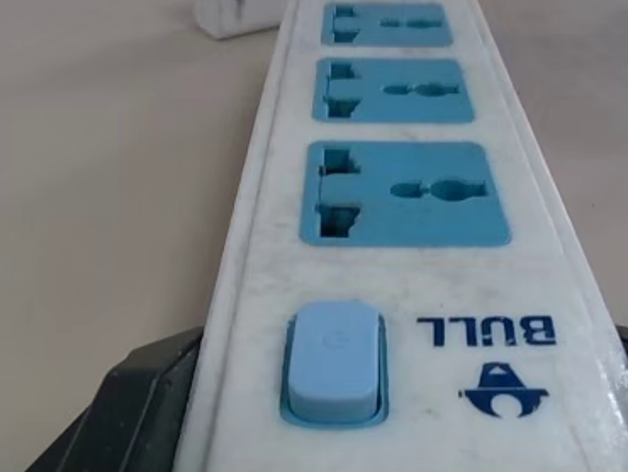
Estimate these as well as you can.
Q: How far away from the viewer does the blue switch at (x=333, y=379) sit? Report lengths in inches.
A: 3.1 in
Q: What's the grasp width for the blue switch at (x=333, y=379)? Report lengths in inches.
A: 0.5 in
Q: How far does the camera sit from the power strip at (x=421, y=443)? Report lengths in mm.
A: 77 mm
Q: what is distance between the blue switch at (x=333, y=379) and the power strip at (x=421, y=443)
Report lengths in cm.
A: 1.3 cm
